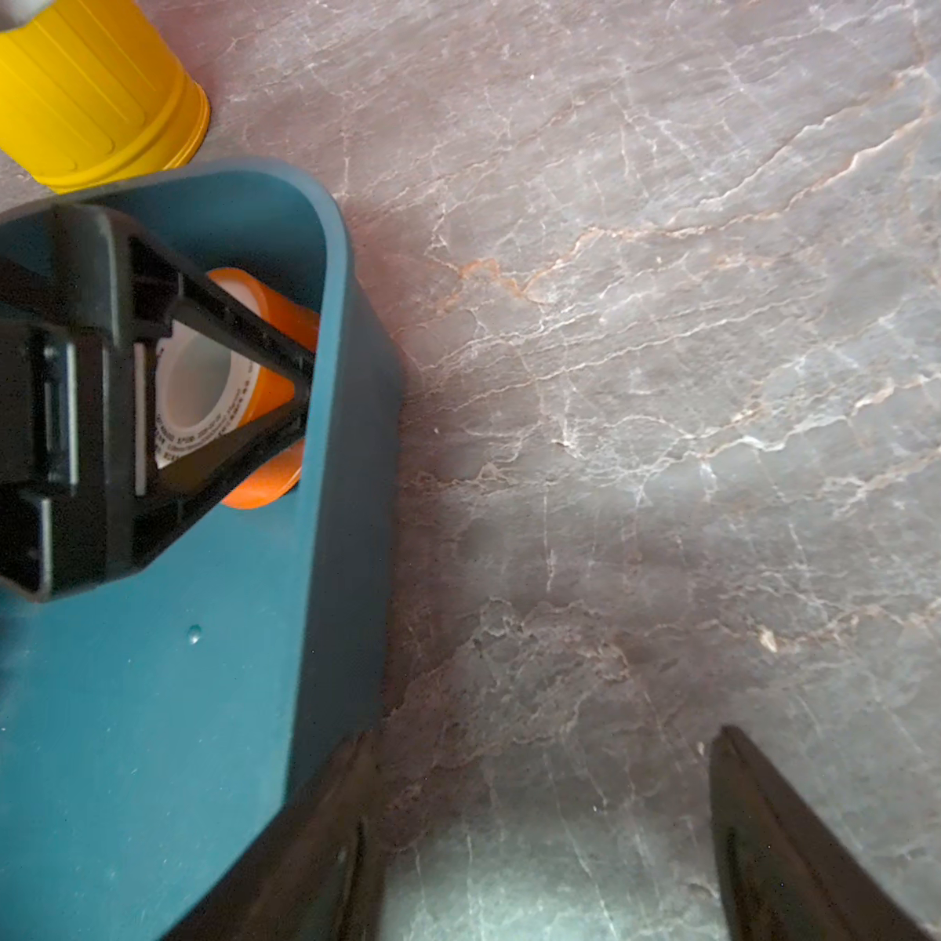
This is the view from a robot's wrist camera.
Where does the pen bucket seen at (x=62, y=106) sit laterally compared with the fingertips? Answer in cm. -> 20.8 centimetres left.
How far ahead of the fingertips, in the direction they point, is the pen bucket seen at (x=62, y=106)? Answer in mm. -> 205 millimetres.
